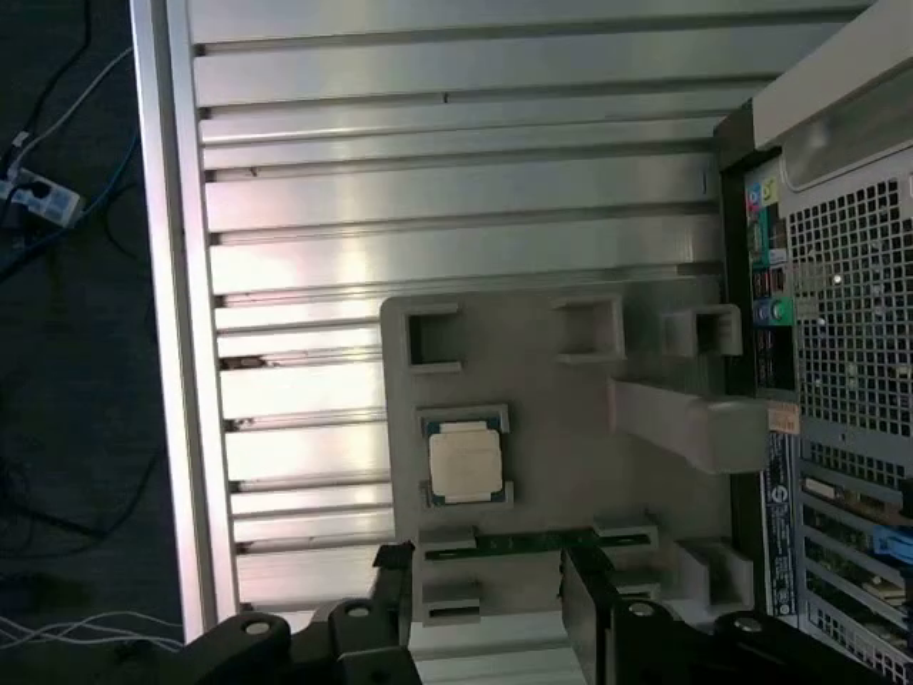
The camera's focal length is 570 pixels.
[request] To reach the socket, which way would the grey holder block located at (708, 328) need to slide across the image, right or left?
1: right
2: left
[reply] 2: left
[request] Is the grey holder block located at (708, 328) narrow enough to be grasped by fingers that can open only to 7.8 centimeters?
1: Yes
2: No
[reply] 1: Yes
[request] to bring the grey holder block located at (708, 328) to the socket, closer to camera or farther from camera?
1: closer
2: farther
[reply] 2: farther
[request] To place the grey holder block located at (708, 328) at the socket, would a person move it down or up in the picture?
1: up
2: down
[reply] 1: up
